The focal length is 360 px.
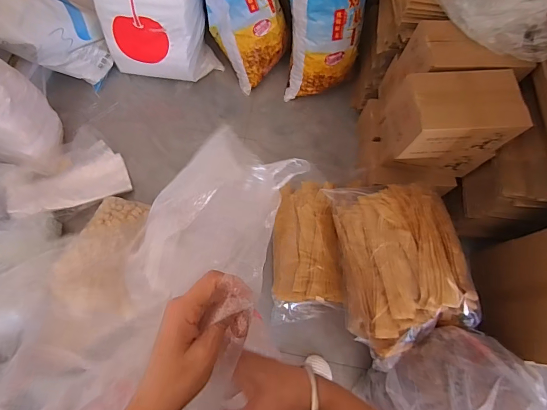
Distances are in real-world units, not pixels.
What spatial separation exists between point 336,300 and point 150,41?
3.817 ft

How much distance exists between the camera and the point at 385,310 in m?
1.024

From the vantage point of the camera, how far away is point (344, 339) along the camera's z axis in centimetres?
137.7

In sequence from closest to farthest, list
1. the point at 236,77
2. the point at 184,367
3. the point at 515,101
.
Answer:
1. the point at 184,367
2. the point at 515,101
3. the point at 236,77

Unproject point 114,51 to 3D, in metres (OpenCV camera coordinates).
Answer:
(-0.653, -0.629, 1.369)

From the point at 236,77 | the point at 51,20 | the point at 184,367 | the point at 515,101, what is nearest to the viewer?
the point at 184,367

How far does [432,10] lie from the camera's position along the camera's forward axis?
41.41 inches

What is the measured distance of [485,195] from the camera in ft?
3.965

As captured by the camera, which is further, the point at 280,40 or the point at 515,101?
the point at 280,40

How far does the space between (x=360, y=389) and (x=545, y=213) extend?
73.1 centimetres

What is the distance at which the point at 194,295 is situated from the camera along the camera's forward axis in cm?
30.8

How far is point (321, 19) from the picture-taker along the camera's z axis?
1.278m

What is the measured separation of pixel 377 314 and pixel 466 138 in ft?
1.716

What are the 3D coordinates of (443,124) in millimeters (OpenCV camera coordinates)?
(424, -209, 955)

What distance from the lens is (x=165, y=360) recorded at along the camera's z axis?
299mm

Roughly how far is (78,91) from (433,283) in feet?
5.019

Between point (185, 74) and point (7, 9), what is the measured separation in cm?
67.1

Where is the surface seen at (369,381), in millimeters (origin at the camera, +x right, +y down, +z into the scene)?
(280, 527, 1200)

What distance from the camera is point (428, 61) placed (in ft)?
3.333

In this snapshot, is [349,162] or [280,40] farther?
[349,162]

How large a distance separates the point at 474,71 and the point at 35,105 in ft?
4.473

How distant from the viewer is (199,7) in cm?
130.2

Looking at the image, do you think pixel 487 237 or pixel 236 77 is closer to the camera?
pixel 487 237
